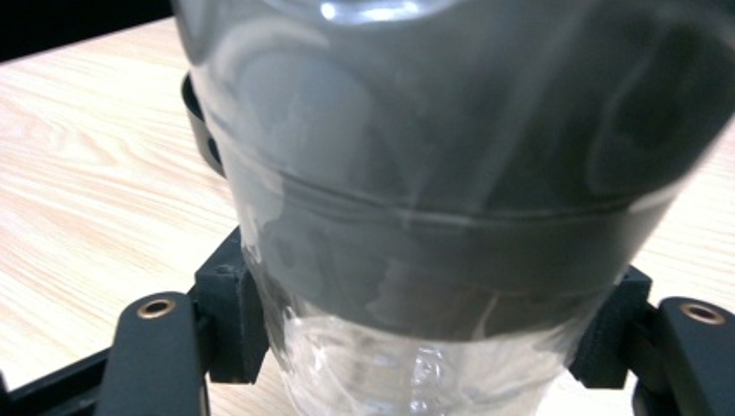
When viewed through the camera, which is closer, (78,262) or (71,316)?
(71,316)

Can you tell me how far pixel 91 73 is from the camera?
0.408m

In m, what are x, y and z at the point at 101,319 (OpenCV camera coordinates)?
(-0.122, 0.052, 0.172)

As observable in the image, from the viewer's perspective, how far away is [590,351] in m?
0.075

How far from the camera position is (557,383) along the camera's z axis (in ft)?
0.493

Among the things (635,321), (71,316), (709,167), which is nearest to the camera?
(635,321)

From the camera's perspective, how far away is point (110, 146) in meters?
0.290

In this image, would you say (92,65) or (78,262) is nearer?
(78,262)

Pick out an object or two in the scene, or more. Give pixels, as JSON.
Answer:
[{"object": "grey band", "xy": [434, 174]}]

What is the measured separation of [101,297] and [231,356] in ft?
0.491

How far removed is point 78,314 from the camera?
0.174 metres

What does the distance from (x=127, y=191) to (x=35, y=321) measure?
0.098 meters

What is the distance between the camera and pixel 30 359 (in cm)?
15.7

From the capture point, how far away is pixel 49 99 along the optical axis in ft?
1.172

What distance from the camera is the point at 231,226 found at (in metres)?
0.220

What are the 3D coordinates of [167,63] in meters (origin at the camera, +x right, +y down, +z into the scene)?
(-0.230, -0.167, 0.432)

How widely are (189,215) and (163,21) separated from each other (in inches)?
19.43

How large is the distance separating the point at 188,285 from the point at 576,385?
180mm
